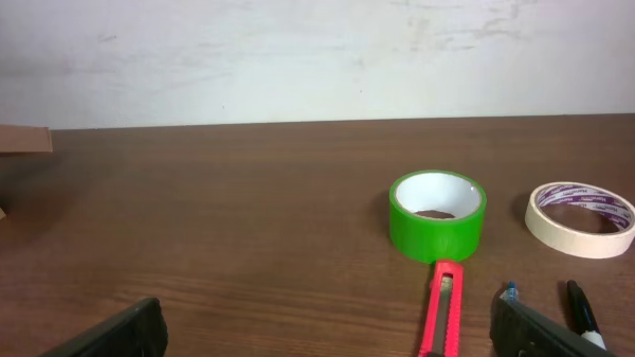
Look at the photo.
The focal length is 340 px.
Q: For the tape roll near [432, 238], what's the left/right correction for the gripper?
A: Right: 89 millimetres
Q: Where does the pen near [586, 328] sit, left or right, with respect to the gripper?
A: Right
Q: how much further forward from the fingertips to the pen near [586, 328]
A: 112 millimetres
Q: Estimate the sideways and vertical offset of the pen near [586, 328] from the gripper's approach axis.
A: Right: 184 millimetres and down: 123 millimetres
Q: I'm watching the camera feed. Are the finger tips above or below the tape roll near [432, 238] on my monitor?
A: Below
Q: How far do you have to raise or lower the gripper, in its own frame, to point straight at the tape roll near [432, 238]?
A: Down: 96 millimetres
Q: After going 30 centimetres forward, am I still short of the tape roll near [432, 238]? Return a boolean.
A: False
